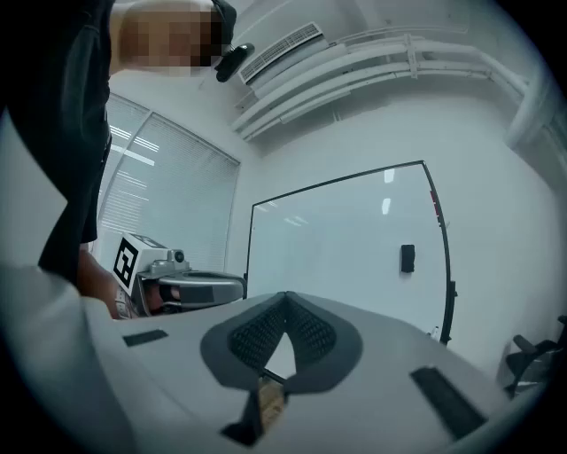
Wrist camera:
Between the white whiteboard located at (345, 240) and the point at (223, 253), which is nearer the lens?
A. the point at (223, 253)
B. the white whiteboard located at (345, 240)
B

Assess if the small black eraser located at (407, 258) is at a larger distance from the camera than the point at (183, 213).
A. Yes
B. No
B

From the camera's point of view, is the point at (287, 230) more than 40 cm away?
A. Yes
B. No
A

